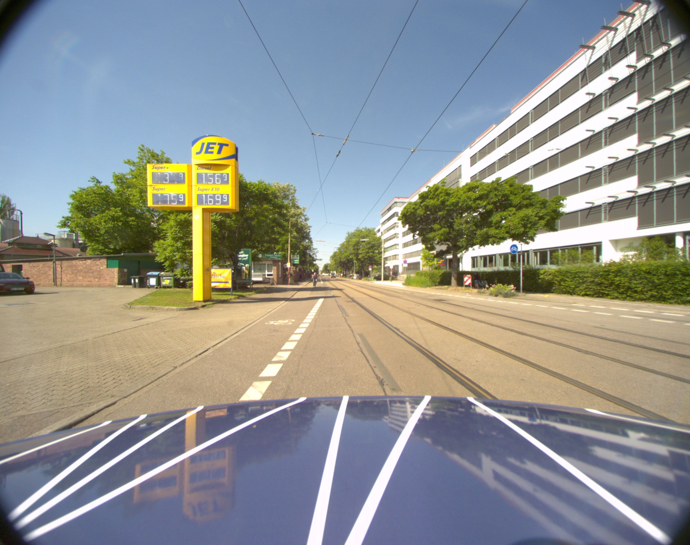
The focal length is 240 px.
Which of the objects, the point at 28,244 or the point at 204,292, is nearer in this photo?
the point at 204,292

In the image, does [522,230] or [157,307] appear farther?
[522,230]

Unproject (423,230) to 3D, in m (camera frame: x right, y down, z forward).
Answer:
(7.41, -4.29, 23.40)

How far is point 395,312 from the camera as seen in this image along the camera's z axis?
10.2m

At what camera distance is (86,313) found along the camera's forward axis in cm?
974

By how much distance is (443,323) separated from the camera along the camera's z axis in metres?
7.98

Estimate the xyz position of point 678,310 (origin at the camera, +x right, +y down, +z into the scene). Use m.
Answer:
(13.48, 1.42, 9.82)

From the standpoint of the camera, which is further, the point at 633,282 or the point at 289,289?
the point at 289,289

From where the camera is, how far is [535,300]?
13563mm

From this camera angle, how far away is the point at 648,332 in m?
6.53

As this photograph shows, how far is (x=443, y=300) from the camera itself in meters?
14.4

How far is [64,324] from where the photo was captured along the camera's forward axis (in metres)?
7.99

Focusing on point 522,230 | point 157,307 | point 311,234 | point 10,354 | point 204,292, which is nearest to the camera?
point 10,354

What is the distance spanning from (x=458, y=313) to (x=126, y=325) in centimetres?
1218

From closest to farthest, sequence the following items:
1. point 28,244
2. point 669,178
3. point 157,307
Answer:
point 157,307
point 669,178
point 28,244

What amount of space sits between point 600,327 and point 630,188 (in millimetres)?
19692

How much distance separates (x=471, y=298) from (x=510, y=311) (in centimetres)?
538

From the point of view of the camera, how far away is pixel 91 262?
81.7 ft

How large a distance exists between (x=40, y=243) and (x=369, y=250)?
5277 cm

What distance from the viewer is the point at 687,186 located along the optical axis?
15474 mm

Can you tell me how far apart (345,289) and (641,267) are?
19416 millimetres

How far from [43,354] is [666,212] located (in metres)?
30.9

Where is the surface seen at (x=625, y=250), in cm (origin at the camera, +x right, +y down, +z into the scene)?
(1860, -165, 1616)
